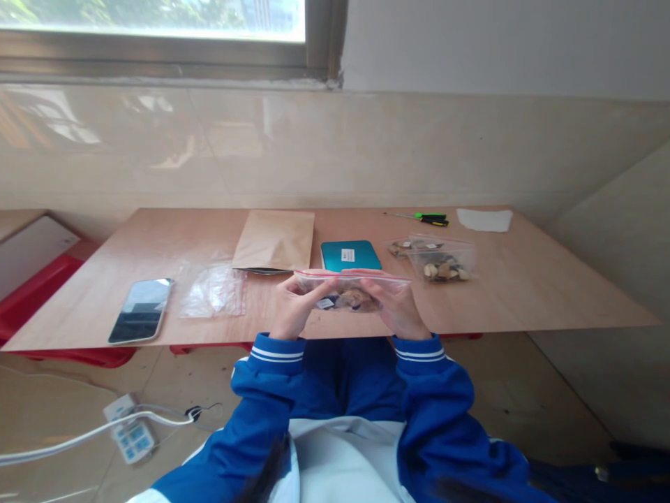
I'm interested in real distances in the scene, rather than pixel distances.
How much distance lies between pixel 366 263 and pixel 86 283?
0.606 m

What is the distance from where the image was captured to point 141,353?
85.5 cm

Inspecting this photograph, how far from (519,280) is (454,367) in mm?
410

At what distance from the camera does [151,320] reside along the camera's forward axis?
0.391 m

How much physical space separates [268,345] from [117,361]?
3.345 feet

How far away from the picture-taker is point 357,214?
711 mm

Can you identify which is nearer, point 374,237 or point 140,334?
point 140,334

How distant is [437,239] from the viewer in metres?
0.572

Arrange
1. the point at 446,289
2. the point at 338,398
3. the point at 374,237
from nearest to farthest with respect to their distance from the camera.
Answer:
the point at 338,398 → the point at 446,289 → the point at 374,237

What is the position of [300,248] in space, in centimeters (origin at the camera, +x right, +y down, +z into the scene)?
(-8.3, -1.1, 52.2)

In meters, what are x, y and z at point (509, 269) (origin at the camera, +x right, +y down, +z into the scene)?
(0.426, 0.060, 0.576)

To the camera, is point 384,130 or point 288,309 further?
point 384,130

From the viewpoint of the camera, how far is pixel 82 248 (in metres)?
0.707

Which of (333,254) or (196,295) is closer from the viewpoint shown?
(196,295)

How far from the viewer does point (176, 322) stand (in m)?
0.394

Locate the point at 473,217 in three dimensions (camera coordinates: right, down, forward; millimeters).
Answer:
(439, -144, 744)

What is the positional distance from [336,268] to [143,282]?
418 mm

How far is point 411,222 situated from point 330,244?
0.287 m

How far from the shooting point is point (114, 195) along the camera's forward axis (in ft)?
2.141

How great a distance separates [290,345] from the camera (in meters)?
0.271

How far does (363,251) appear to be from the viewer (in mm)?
550

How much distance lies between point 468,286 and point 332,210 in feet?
1.527

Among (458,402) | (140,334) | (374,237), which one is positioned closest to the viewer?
(458,402)
